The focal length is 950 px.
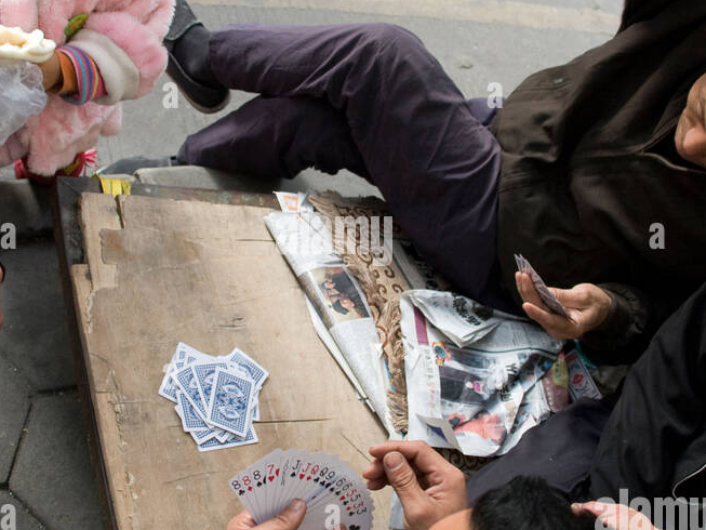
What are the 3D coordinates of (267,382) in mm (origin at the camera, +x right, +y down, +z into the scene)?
(-216, 297, 2386)

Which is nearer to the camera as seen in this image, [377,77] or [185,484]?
[185,484]

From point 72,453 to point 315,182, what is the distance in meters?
1.25

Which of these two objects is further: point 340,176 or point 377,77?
point 340,176

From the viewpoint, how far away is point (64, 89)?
2.36m

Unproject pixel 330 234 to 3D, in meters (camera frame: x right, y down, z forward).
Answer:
(-0.07, -0.09, 2.73)

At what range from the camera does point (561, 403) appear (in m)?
2.53

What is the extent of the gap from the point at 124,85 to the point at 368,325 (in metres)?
0.90

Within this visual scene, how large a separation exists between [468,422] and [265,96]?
3.70 feet

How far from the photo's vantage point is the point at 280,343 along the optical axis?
8.14 feet

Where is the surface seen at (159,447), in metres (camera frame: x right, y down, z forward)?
(-0.45, 0.42, 2.16)

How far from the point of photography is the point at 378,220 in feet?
9.32

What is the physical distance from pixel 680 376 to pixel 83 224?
1529 mm

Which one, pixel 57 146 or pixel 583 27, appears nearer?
pixel 57 146

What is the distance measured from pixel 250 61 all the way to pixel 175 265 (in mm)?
685

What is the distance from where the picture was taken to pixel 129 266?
2.44m

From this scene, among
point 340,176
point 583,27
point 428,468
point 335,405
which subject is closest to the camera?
point 428,468

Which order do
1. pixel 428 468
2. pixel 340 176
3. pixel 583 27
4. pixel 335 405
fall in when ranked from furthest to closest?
pixel 583 27 → pixel 340 176 → pixel 335 405 → pixel 428 468

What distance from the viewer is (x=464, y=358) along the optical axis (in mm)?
2513

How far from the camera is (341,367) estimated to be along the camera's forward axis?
8.16 ft

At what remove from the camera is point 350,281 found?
2639 millimetres

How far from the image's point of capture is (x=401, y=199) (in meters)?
2.72

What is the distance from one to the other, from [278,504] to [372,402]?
669 mm
